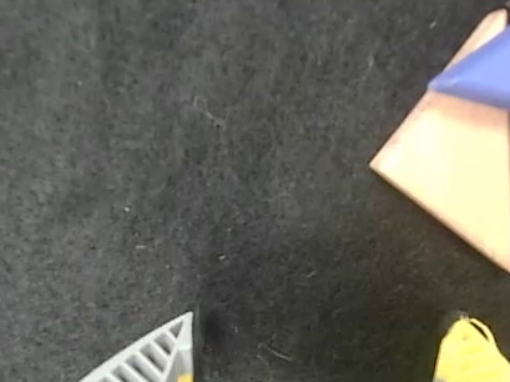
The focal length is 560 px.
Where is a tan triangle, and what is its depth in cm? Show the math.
Pixel: (445, 157)
Edge pixels: (439, 220), (509, 128)
Size in the image = √((509 - 439)² + (220 - 128)²) = 116 px
True size ≈ 2.2 cm
Depth = focal length × true size / size in the image = 560 × 2.2 / 116 = 10.6 cm
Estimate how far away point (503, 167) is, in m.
0.113
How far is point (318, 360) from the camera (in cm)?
13.1
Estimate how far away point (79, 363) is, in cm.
13.3
